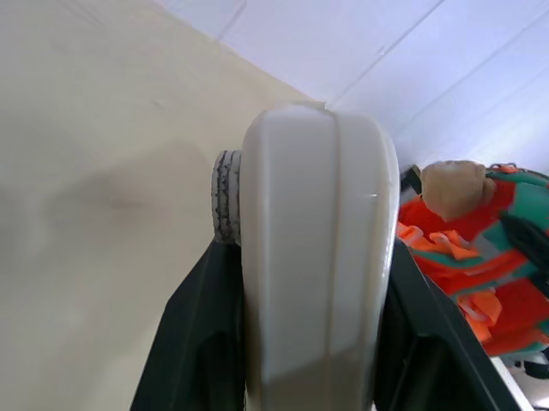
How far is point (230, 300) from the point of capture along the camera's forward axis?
0.201 ft

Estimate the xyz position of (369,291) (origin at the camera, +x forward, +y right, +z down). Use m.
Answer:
(0.062, 0.017, 0.015)

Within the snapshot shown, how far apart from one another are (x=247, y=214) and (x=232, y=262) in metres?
0.01

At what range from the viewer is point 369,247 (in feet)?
0.20

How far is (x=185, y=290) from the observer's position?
64 millimetres

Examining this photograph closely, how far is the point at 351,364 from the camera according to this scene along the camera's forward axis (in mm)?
63

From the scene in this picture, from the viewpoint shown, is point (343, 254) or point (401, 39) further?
point (401, 39)

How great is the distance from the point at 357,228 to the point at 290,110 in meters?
0.03

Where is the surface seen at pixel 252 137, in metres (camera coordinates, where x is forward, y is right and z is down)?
(0.067, -0.004, -0.014)

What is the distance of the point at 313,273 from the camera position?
6.1cm

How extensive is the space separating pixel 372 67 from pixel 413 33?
0.356 ft

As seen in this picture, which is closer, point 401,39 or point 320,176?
point 320,176

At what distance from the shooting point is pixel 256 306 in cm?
6.3

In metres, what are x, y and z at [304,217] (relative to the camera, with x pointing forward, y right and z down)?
(0.061, 0.005, 0.002)

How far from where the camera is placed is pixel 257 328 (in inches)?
2.48

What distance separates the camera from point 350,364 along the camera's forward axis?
6.3cm

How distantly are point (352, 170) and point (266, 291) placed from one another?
0.089 ft

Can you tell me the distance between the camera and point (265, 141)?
6.4 centimetres
